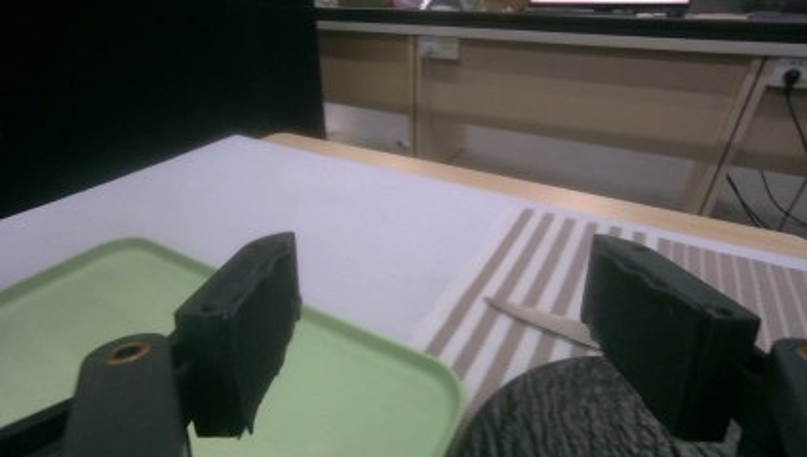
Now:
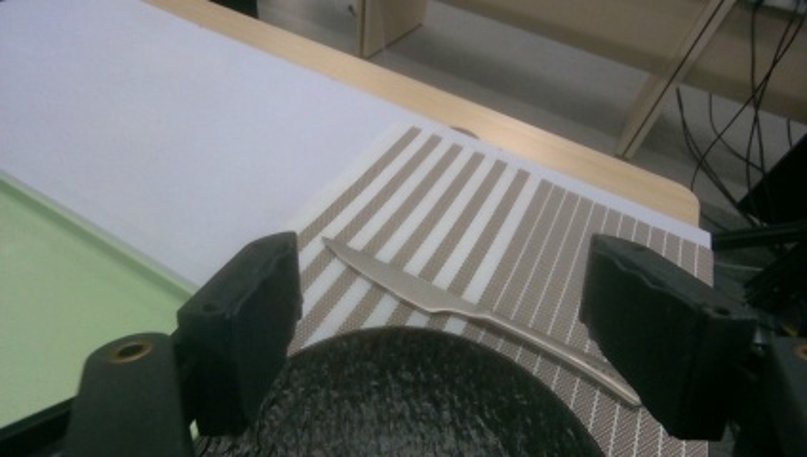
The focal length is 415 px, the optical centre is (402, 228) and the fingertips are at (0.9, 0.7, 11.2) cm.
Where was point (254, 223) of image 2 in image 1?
[420, 292]
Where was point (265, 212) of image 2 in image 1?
[426, 283]
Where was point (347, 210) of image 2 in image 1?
[496, 275]
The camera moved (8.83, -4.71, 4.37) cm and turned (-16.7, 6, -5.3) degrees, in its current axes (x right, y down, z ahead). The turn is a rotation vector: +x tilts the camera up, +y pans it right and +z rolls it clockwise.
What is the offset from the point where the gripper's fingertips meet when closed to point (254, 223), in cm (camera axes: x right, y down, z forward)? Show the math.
In image 1: (420, 292)
Lens distortion: small
With the camera's turn undone = (420, 292) rotated by (16.7, -6, 5.3) degrees = (376, 170)
Shift in x = 376 − 254 = 122 px
Pixels from centre = 376 − 402 = -26 px
Depth = (focal length × move right − pixels from centre × move ahead) ÷ shift = (415 × 8.83 − (-26) × 4.37) ÷ 122 = (3664.45 − (-113.62)) ÷ 122 = 3778.07 ÷ 122 = 31.0 cm
Right of the camera = (x − centre x) × depth ÷ focal length = (254 − 402) × 31.0 ÷ 415 = -11.1 cm
Down from the camera = (y − centre y) × depth ÷ focal length = (223 − 228) × 31.0 ÷ 415 = -0.4 cm
From the fingertips = (right, down, depth) − fingertips = (-11.1, -0.4, 31.0) − (0.9, 0.7, 11.2) = (-12.0, -1.1, 19.8) cm
Would the fingertips close on that exact spot? no
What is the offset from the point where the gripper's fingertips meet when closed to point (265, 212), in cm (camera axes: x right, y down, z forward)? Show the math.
In image 1: (426, 283)
Lens distortion: small
With the camera's turn undone = (426, 283) rotated by (16.7, -6, 5.3) degrees = (383, 161)
Shift in x = 383 − 265 = 118 px
Pixels from centre = 383 − 402 = -19 px
Depth = (focal length × move right − pixels from centre × move ahead) ÷ shift = (415 × 8.83 − (-19) × 4.37) ÷ 118 = (3664.45 − (-83.03)) ÷ 118 = 3747.48 ÷ 118 = 31.8 cm
Right of the camera = (x − centre x) × depth ÷ focal length = (265 − 402) × 31.8 ÷ 415 = -10.5 cm
Down from the camera = (y − centre y) × depth ÷ focal length = (212 − 228) × 31.8 ÷ 415 = -1.2 cm
From the fingertips = (right, down, depth) − fingertips = (-10.5, -1.2, 31.8) − (0.9, 0.7, 11.2) = (-11.4, -1.9, 20.6) cm
Would the fingertips close on that exact spot? no
